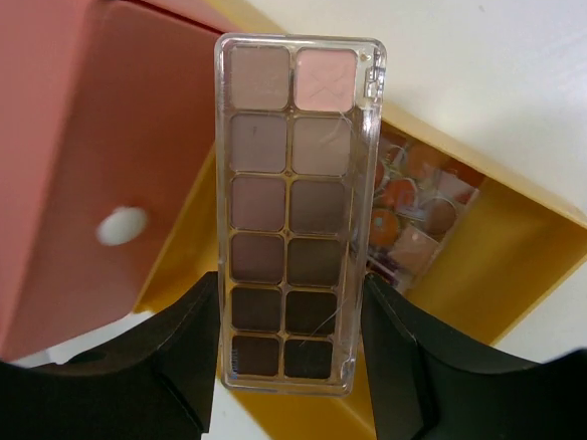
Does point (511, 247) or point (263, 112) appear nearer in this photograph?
point (263, 112)

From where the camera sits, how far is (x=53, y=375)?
4.4 centimetres

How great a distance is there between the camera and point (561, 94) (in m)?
0.170

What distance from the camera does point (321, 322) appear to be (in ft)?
0.427

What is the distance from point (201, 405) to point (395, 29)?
0.656 feet

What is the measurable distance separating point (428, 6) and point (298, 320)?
0.562 feet

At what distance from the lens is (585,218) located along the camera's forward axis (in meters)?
0.168

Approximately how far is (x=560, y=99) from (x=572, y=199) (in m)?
0.044

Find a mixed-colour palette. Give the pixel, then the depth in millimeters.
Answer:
(414, 203), 204 millimeters

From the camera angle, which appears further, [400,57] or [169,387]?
[400,57]

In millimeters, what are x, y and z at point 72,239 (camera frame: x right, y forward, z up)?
(-94, 170, -8)

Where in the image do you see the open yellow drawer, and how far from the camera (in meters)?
(535, 268), 0.157 meters

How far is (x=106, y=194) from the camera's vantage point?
163mm

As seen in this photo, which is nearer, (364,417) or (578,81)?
(578,81)

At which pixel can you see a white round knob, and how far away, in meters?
[121, 225], 0.179 meters

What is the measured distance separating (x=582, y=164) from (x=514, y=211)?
3.3 cm

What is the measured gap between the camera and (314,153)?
0.118 m

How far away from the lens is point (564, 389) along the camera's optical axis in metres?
0.041

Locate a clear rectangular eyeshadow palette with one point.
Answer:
(291, 213)

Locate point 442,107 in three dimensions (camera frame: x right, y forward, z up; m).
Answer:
(0.076, 0.200, 0.057)

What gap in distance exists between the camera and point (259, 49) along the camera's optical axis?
4.29 inches
